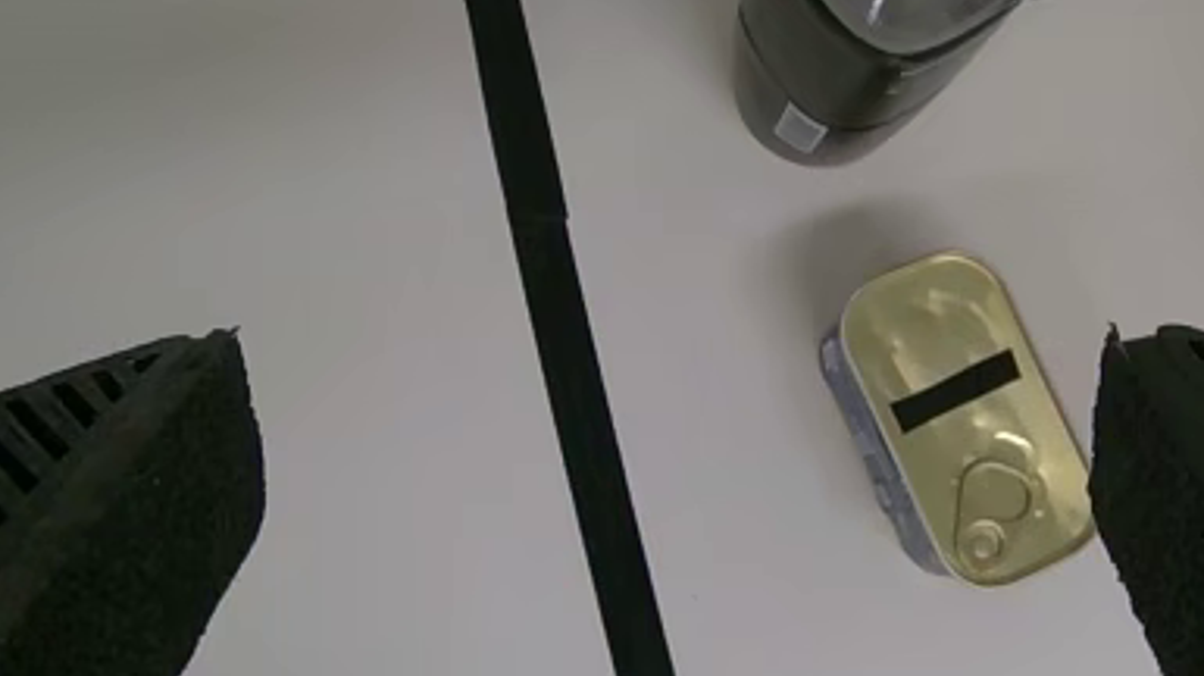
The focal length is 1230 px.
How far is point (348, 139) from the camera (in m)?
0.410
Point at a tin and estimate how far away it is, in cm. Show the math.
Position in the image: (967, 430)
Edge pixels: (885, 272), (1028, 575)
Size in the image = √((1028 − 885)² + (575 − 272)²) = 335 px
Physical size ≈ 10.1 cm
Depth = focal length × physical size / size in the image = 1230 × 10.1 / 335 = 37.1 cm
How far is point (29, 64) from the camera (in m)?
0.399
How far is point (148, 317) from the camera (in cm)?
38.8
